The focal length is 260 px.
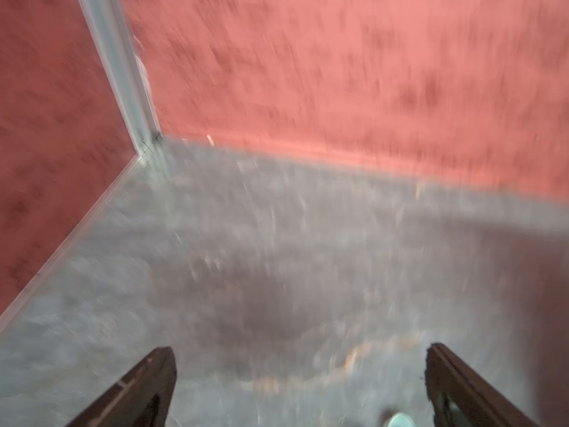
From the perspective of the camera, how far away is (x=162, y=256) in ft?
0.99

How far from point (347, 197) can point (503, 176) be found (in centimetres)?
29.5

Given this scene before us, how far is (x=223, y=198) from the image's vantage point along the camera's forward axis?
368mm

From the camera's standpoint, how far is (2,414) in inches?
8.22

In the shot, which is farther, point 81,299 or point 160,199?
point 160,199

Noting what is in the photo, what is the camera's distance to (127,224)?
0.33 meters

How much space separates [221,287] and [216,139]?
26.4 cm

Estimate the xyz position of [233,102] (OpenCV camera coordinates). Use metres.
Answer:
(-0.081, -0.166, 0.425)

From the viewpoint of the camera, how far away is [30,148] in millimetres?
295

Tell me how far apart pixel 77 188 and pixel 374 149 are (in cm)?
44.1

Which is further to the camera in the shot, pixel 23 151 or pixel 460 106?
pixel 460 106

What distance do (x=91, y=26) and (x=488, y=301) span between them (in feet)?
1.89

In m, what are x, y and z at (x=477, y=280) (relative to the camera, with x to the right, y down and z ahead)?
(0.237, 0.077, 0.310)

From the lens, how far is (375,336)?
26.1 centimetres

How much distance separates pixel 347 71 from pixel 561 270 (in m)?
0.38

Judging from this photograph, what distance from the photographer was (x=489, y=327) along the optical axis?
27.3cm

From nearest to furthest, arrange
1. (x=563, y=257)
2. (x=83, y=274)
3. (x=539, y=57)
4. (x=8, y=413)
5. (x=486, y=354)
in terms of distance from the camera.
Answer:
(x=8, y=413), (x=486, y=354), (x=83, y=274), (x=539, y=57), (x=563, y=257)

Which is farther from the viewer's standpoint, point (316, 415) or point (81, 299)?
point (81, 299)

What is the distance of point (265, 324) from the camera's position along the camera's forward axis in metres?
0.26

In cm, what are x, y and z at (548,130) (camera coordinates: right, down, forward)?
(40.0, -11.7, 37.1)

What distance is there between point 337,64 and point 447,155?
237mm

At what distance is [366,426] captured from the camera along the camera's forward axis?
8.43 inches

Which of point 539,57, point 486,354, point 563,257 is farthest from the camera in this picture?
point 563,257
